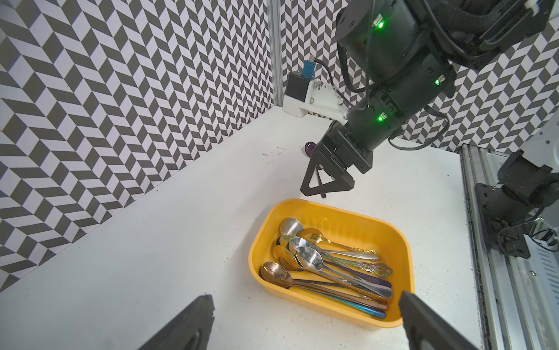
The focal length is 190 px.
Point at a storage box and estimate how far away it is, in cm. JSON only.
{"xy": [350, 229], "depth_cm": 36.9}
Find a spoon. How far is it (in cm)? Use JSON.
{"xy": [274, 274], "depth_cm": 31.2}
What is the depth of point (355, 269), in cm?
34.6
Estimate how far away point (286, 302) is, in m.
0.307
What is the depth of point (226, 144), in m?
0.628
